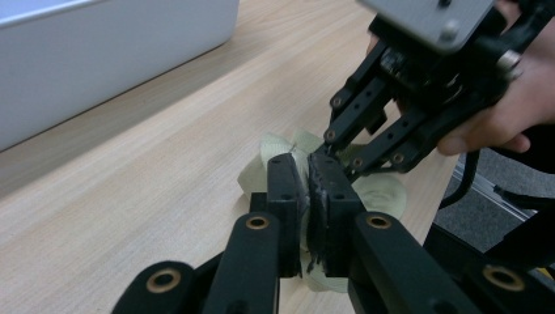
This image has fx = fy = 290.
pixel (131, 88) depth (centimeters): 22
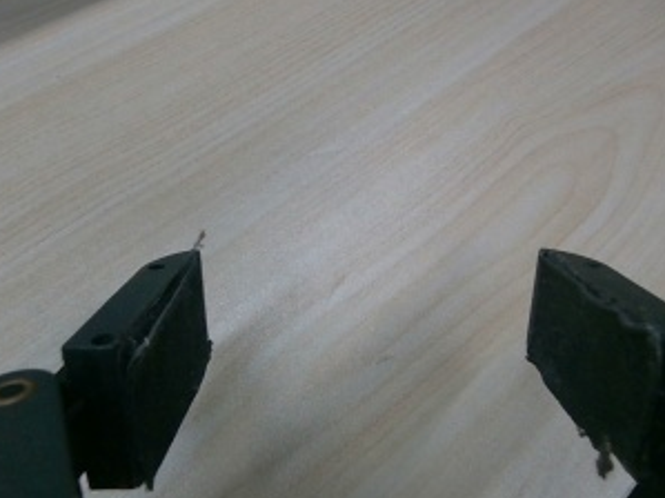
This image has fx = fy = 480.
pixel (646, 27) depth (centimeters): 18
